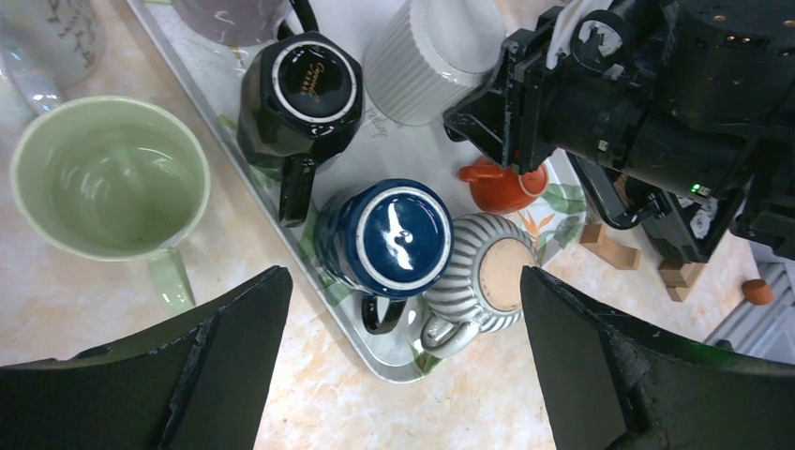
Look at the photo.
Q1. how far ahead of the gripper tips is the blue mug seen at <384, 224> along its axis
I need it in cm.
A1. 9 cm

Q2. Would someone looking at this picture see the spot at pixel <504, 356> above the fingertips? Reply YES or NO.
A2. NO

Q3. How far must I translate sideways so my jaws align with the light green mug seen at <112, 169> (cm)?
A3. 20 cm to the left

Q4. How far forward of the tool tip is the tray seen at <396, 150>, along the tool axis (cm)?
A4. 21 cm

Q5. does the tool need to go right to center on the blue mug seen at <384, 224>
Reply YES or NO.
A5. NO

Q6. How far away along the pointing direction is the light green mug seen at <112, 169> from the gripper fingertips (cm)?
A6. 12 cm

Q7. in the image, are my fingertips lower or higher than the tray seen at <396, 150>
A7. lower

